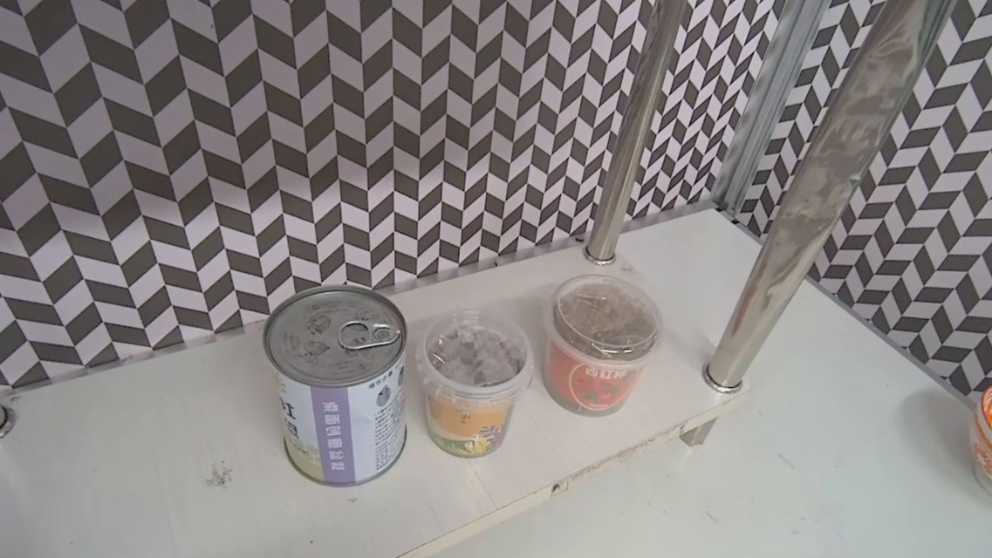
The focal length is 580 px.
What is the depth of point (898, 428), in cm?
52.9
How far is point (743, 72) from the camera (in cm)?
68.6
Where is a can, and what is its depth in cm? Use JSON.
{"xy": [338, 330], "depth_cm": 31.5}
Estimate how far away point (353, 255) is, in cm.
54.3
